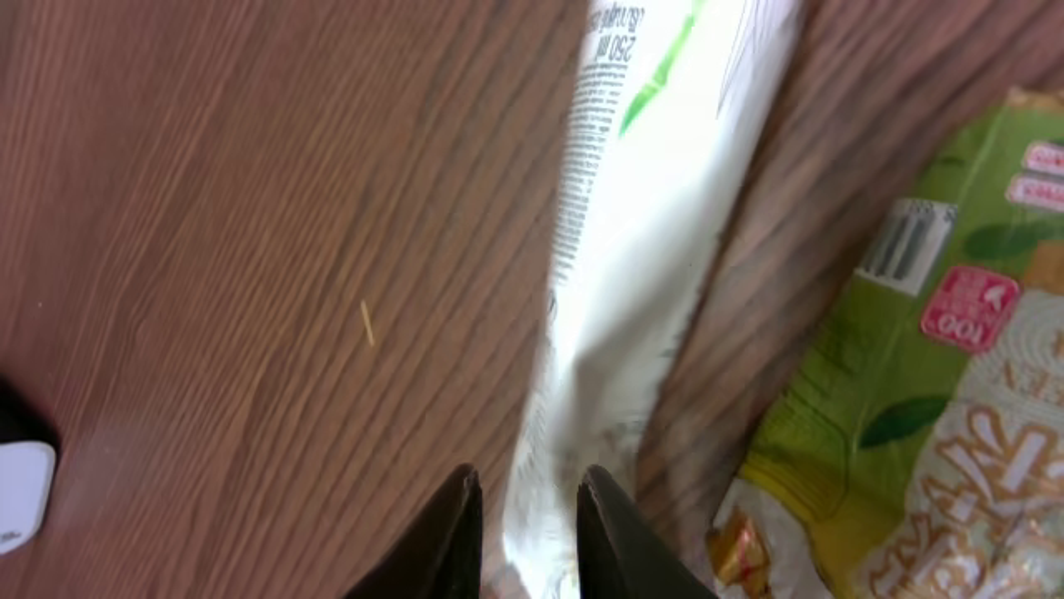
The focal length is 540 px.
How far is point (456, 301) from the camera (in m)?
0.198
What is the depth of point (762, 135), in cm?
15.2
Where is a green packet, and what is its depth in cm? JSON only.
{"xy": [895, 498], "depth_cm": 11.3}
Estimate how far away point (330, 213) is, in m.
0.218
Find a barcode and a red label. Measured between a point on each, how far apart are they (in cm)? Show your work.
Barcode: at (906, 247), depth ≈ 12.1 cm
Red label: at (976, 297), depth ≈ 10.5 cm
Offset in the image plane ≈ 1.2 cm
Depth offset = 12.1 - 10.5 = 1.6 cm
Total distance = sqrt(offset in the image plane^2 + depth offset^2) = sqrt(1.2^2 + 1.6^2) = 2.0 cm
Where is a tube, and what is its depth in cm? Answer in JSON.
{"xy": [682, 67], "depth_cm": 13.0}
